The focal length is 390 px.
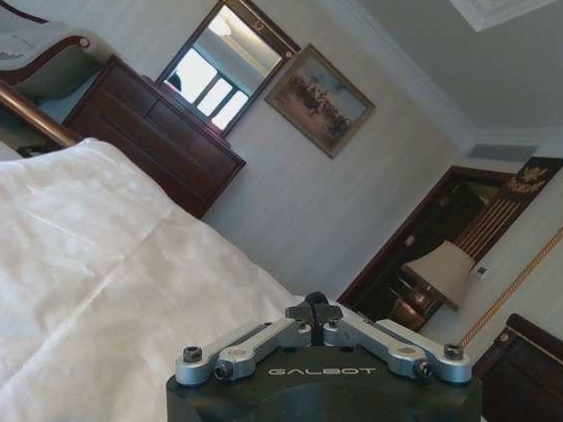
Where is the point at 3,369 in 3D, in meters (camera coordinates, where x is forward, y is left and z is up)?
(0.351, 0.251, -0.143)

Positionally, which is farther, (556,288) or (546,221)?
(546,221)

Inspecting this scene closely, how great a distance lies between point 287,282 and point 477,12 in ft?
8.343

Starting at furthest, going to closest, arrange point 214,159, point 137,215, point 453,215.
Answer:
1. point 453,215
2. point 214,159
3. point 137,215

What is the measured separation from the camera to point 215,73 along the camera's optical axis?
3.185 m

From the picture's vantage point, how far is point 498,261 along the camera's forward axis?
2.447m

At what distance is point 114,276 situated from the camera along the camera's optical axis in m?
0.630

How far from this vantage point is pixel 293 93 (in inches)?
130.79

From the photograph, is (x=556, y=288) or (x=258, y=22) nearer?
(x=556, y=288)

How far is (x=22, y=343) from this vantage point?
38.8 centimetres

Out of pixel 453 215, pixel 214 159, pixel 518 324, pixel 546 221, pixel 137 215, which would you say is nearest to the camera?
pixel 137 215

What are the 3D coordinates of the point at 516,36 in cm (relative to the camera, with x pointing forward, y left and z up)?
(231.0, -139.8, 104.0)

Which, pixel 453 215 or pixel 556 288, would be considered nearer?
pixel 556 288

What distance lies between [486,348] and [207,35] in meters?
2.915

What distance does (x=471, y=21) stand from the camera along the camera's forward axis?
8.050 ft

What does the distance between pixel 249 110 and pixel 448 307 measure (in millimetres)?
2157

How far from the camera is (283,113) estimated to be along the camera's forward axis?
3.341 meters

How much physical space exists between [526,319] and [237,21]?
287.0 centimetres

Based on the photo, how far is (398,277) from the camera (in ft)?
11.560

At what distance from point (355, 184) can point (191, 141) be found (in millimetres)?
1532

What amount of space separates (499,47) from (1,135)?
329.8cm

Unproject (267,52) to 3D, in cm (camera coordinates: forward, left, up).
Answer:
(320.8, 11.5, 128.2)

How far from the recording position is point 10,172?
2.409ft
